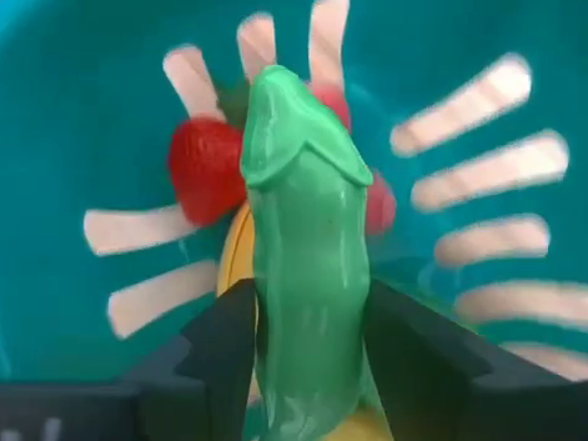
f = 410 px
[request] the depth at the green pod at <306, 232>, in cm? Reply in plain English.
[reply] The green pod at <306, 232> is at a depth of 9.2 cm.
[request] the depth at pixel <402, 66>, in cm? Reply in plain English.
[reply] Pixel <402, 66> is at a depth of 15.7 cm.
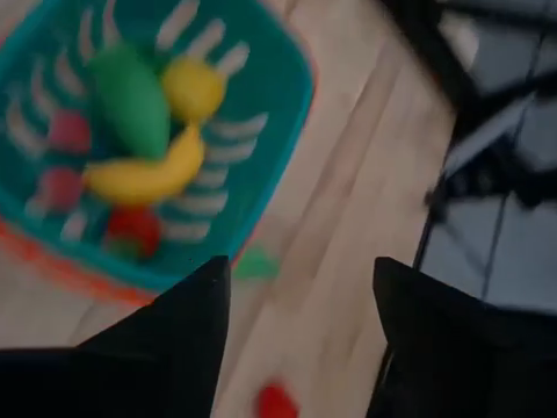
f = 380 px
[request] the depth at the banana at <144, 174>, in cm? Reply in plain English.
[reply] The banana at <144, 174> is at a depth of 25.8 cm.
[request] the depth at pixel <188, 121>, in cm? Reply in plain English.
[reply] Pixel <188, 121> is at a depth of 29.9 cm.
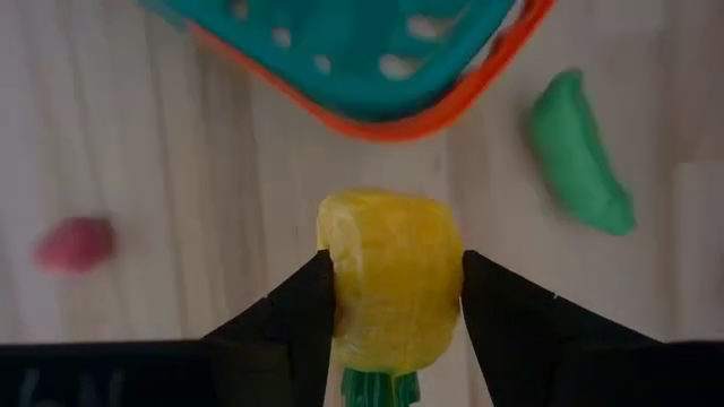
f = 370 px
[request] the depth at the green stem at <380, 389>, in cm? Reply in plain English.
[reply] The green stem at <380, 389> is at a depth of 10.4 cm.
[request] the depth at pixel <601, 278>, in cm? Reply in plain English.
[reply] Pixel <601, 278> is at a depth of 23.1 cm.
